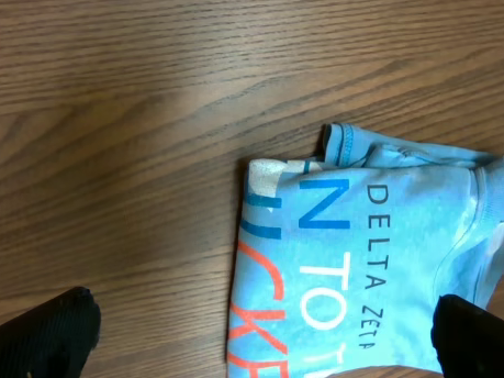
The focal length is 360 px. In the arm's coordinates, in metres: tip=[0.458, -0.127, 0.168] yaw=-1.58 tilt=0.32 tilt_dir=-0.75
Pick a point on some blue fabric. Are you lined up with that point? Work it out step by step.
Blue fabric: pixel (370, 223)
Spot straight below the gripper: (211, 176)
Gap right in the picture ≈ 0.102 m
Gap up in the picture ≈ -0.026 m
Picture right, in the arm's axes = (cos(yaw), sin(yaw)) = (cos(-1.58), sin(-1.58)) = (-0.009, -1.000)
Picture up, in the arm's axes = (-sin(yaw), cos(yaw)) = (1.000, -0.009)
Move = gap right × picture right + gap up × picture up = 0.102 × (-0.009, -1.000) + (-0.026) × (1.000, -0.009) = (-0.027, -0.102) m
New position = tip + move = (0.458, -0.127) + (-0.027, -0.102) = (0.431, -0.229) m
Distance to move = √((-0.027)² + (-0.102)²) = 0.106 m
Lined up (within 0.02 m)? 0.106 ≥ 0.02, so no
